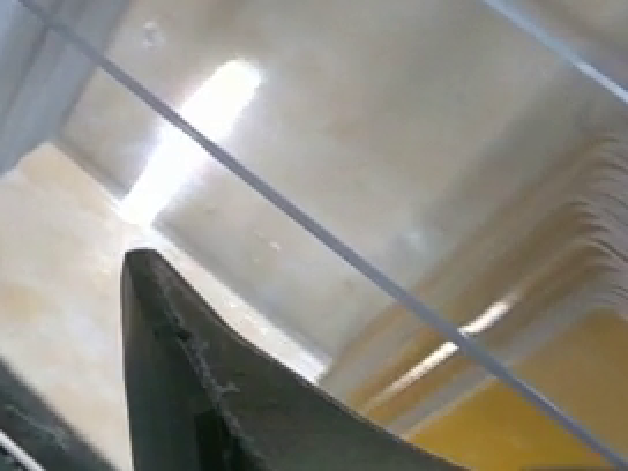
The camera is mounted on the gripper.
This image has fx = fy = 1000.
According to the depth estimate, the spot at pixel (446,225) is 18.5 centimetres from the camera.
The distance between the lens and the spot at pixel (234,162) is 19.3 centimetres.
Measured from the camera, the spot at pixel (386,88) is 17.4 centimetres away.
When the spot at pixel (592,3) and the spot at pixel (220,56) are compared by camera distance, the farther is the spot at pixel (220,56).
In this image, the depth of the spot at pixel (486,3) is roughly 15.8 centimetres.
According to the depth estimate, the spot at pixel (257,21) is 17.6 centimetres from the camera.
